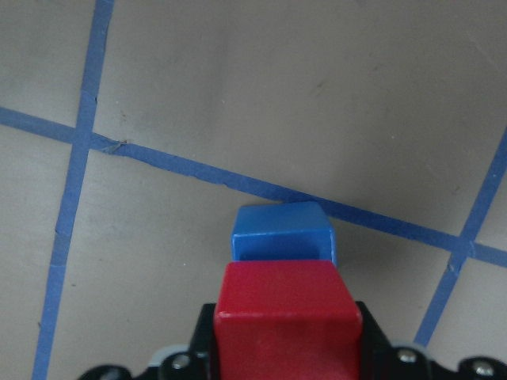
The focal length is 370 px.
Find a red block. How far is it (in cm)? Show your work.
Pixel: (289, 321)
Edge pixels: (214, 320), (361, 320)
Size in pixels = 361 - 214 = 147 px
Actual size ≈ 5.0 cm
Distance = focal length · actual size / size in pixels = 370 · 5.0 / 147 = 12.6 cm
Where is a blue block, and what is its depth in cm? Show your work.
Pixel: (289, 231)
Edge pixels: (233, 230), (334, 233)
Size in pixels = √((334 - 233)² + (233 - 230)²) = 101 px
Actual size ≈ 4.9 cm
Distance = focal length · actual size / size in pixels = 370 · 4.9 / 101 = 18.0 cm
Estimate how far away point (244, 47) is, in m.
0.202
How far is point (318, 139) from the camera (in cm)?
21.2
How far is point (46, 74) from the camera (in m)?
0.207
